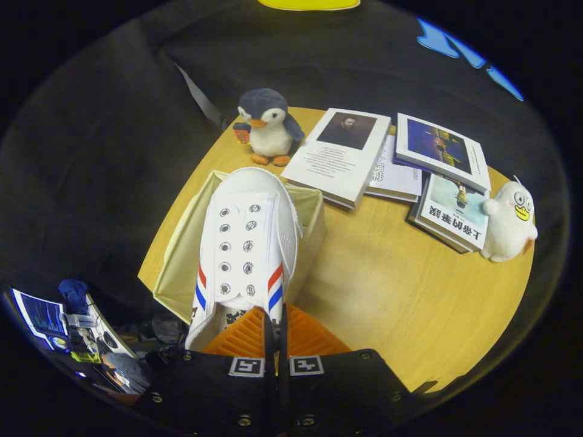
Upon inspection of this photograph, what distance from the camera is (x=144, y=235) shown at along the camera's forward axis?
2.712 feet

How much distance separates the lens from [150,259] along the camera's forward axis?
19.85 inches

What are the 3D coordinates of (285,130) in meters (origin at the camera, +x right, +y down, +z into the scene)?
(-0.011, -0.227, 0.409)

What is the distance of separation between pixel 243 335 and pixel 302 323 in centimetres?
3.7

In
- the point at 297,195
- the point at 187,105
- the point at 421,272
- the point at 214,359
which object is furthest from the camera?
the point at 187,105

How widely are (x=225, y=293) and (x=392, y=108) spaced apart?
722 millimetres

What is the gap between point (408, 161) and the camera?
0.349 meters

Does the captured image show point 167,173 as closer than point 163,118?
No

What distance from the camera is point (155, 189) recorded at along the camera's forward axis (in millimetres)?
819

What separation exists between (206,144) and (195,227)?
0.869 metres

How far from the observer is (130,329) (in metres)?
0.827

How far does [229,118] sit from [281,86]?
1.450ft

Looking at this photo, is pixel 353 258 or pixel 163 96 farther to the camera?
pixel 163 96

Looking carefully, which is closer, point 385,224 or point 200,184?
point 385,224

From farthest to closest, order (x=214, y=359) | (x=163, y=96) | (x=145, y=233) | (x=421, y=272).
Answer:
(x=145, y=233), (x=163, y=96), (x=421, y=272), (x=214, y=359)

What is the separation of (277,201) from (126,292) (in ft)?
3.970

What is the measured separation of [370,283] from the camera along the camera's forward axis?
35.3cm

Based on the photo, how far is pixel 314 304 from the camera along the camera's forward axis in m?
0.362

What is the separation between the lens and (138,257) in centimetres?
81.3

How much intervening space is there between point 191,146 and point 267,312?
1053 millimetres

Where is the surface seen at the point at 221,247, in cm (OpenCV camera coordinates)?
(-5.1, 2.5, 13.9)

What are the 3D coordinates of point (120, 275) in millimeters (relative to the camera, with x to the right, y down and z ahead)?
(-896, 340, 719)

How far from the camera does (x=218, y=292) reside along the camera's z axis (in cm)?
12.6
